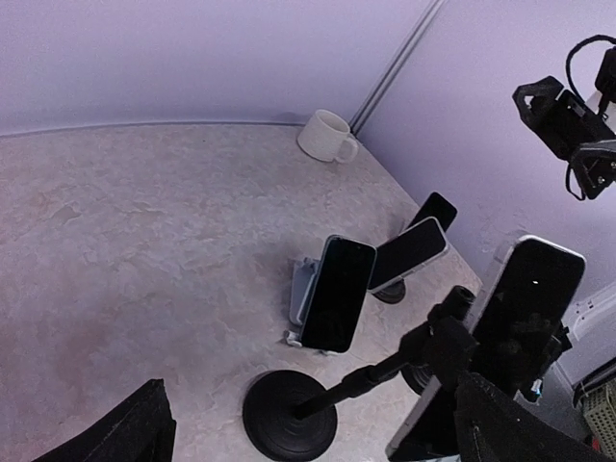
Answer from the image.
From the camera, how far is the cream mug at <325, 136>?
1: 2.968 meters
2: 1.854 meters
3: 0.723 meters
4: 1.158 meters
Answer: 3: 0.723 meters
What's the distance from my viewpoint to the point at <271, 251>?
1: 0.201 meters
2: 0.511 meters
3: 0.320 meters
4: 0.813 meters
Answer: 2: 0.511 meters
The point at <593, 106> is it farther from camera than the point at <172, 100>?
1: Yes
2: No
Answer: 2: No
